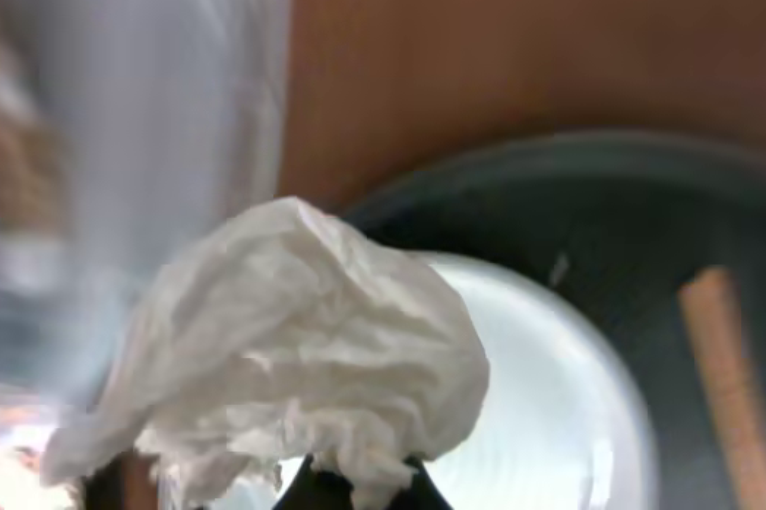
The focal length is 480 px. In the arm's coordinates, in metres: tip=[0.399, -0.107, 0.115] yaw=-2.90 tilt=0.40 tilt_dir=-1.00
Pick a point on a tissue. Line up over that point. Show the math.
Tissue: at (294, 348)
Where the gripper would land: (401, 302)
Gap right in the picture ≈ -0.016 m
Gap up in the picture ≈ 0.012 m (as if seen from straight overhead; perspective puts the point's pixel below the landing spot)
Picture right, in the arm's axes = (cos(yaw), sin(yaw)) = (cos(-2.90), sin(-2.90)) = (-0.971, -0.239)
Picture up, in the arm's axes = (-sin(yaw), cos(yaw)) = (0.239, -0.971)
Move = gap right × picture right + gap up × picture up = -0.016 × (-0.971, -0.239) + 0.012 × (0.239, -0.971) = (0.018, -0.008) m
New position = tip + move = (0.399, -0.107) + (0.018, -0.008) = (0.417, -0.115) m
Length of the move = √(0.018² + (-0.008)²) = 0.01970 m
Lined up already (within 0.02 m)? 0.01970 < 0.02, so yes
